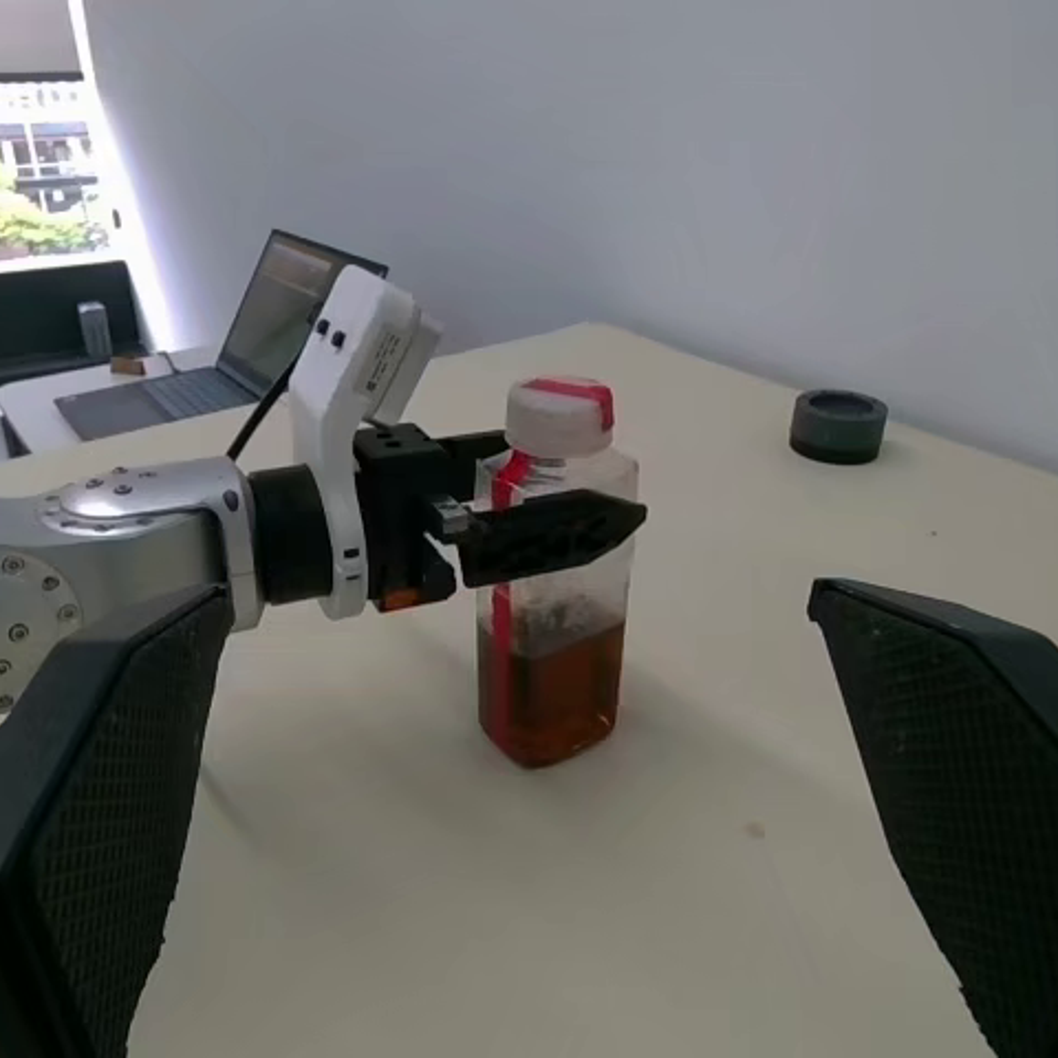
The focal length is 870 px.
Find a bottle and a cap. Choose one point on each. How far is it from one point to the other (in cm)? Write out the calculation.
Bottle: pixel (547, 629), depth ≈ 32.6 cm
Cap: pixel (558, 417), depth ≈ 29.7 cm
Gap in the image plane ≈ 7.6 cm
Depth gap = 32.6 - 29.7 = 2.9 cm
Distance = √(gap in the image plane² + depth gap²) = √(7.6² + 2.9²) = 8.1 cm
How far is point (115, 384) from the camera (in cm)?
103.4
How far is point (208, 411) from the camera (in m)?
0.96
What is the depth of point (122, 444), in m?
0.67
